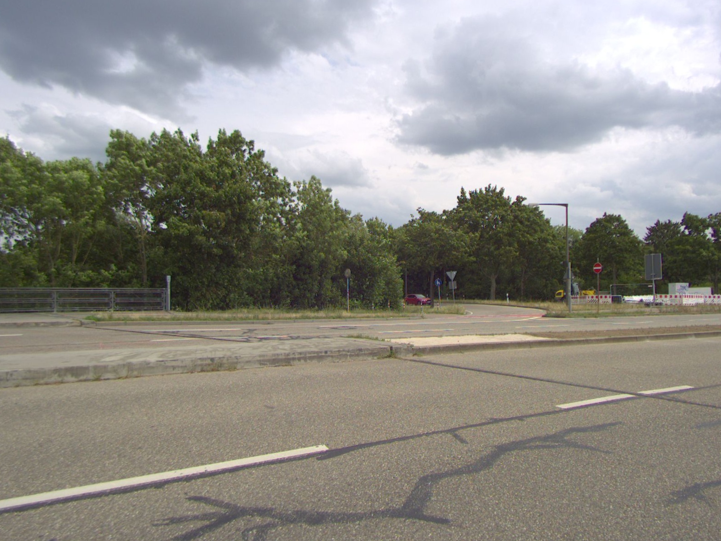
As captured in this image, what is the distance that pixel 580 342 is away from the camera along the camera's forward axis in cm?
1085

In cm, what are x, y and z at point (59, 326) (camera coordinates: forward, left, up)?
(1470, 1000, -180)

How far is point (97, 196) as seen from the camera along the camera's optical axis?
19727 millimetres

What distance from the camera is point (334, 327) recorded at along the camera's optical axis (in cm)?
1523

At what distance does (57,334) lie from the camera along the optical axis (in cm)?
1215

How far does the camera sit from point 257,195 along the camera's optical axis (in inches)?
1043

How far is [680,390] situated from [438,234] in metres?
38.1

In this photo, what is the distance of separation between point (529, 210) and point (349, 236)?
41.5m

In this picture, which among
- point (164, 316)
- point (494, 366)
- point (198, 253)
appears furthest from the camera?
point (198, 253)

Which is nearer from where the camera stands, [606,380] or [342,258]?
[606,380]

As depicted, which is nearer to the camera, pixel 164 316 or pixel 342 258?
pixel 164 316

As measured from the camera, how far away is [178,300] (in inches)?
915

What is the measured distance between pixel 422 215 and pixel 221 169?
1115 inches

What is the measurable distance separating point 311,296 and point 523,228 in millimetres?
37871

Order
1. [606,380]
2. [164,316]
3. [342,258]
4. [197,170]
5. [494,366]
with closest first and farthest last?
1. [606,380]
2. [494,366]
3. [164,316]
4. [197,170]
5. [342,258]

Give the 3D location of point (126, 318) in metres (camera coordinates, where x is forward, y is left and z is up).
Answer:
(17.15, 9.04, -1.77)

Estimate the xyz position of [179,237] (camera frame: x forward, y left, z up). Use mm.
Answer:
(21330, 8675, 1544)

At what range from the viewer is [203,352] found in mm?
7170

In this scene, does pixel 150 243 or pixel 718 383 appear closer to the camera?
pixel 718 383

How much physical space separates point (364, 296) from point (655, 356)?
2538cm

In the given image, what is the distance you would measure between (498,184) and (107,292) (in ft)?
159

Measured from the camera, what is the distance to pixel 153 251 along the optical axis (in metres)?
22.3

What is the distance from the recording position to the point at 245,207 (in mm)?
22267
